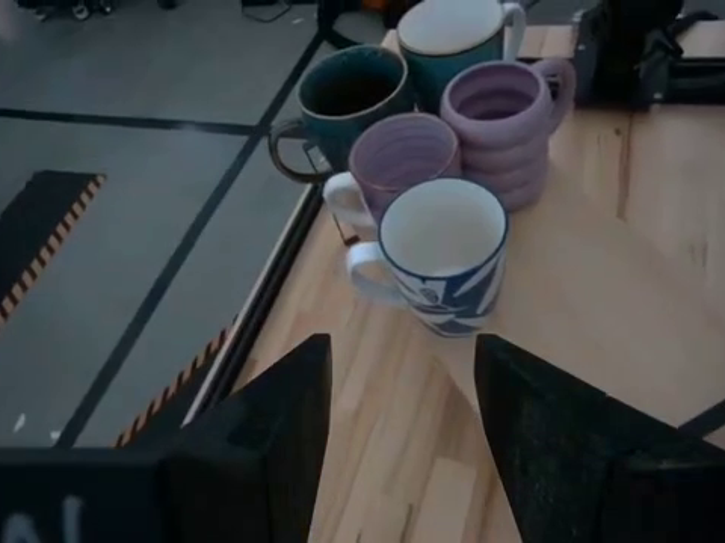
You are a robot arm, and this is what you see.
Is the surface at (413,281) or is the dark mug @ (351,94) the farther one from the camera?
The dark mug @ (351,94)

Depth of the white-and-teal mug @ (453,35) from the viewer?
415 millimetres

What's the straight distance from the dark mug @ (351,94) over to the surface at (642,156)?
401 millimetres

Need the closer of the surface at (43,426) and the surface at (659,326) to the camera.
The surface at (659,326)

